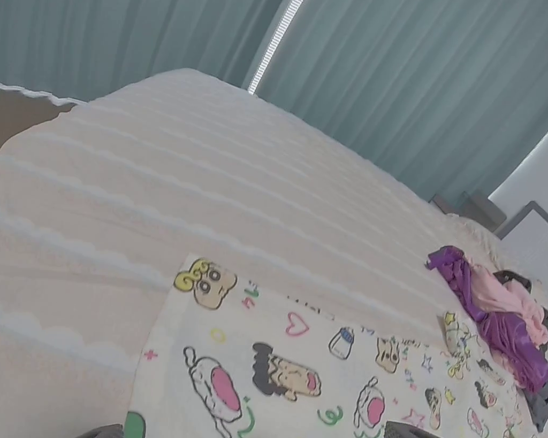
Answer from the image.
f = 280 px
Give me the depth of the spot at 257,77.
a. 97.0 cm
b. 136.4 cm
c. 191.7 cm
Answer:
b.
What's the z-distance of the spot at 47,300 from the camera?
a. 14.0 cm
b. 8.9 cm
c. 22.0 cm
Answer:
a.
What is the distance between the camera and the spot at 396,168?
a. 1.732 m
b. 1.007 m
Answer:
a.
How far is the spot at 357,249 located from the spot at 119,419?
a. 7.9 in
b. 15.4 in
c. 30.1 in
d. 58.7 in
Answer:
b.
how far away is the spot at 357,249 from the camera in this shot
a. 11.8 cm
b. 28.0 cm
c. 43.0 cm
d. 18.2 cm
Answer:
c.
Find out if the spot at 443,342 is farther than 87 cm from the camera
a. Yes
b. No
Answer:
b.
